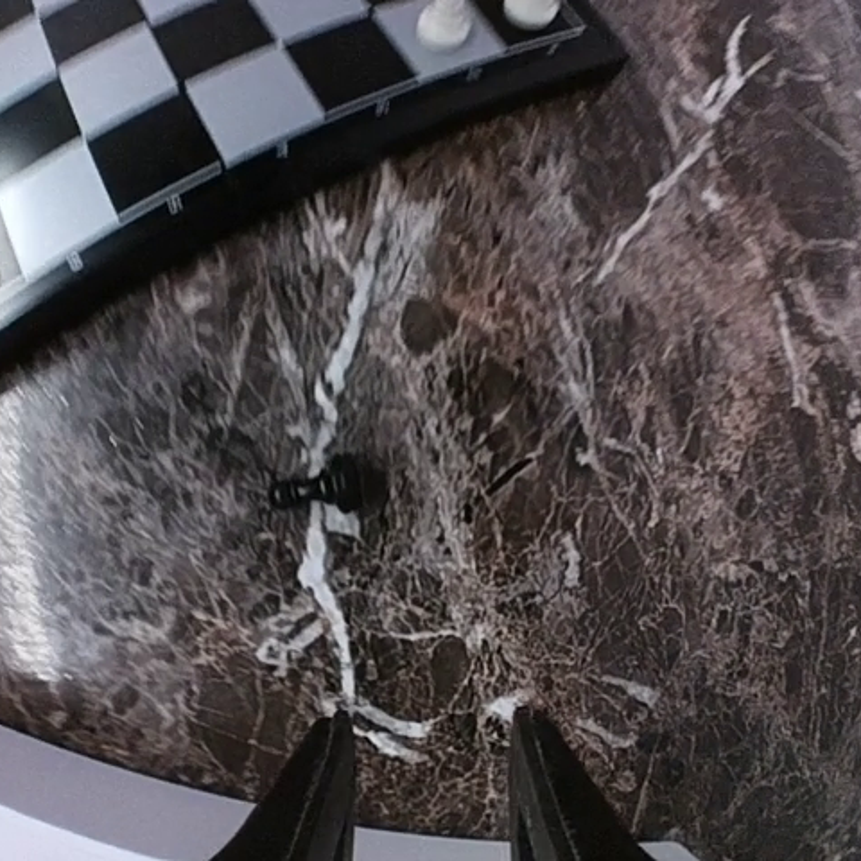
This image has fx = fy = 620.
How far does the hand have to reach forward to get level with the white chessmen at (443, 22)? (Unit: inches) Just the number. 5.4
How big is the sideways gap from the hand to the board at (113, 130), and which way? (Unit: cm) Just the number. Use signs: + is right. -9.2
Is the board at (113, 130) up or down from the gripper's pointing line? up
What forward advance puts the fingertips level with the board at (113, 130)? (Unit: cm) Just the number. 10.8
